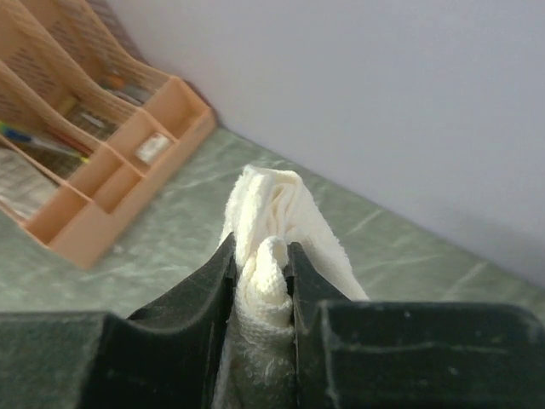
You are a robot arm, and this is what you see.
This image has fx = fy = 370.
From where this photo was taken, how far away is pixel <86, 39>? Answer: Measured from the camera, pixel <86, 39> is 25.9 inches away.
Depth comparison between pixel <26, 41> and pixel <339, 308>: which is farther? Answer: Of pixel <26, 41> and pixel <339, 308>, the one farther from the camera is pixel <26, 41>.
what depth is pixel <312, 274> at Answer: Pixel <312, 274> sits 4.0 inches from the camera.
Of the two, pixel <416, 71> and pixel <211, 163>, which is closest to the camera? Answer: Of pixel <416, 71> and pixel <211, 163>, the shallower in depth is pixel <416, 71>.
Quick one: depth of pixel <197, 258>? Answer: Measured from the camera, pixel <197, 258> is 21.4 inches away.
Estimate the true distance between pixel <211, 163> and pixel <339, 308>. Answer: A string stretched from pixel <211, 163> to pixel <339, 308> would measure 23.8 inches.
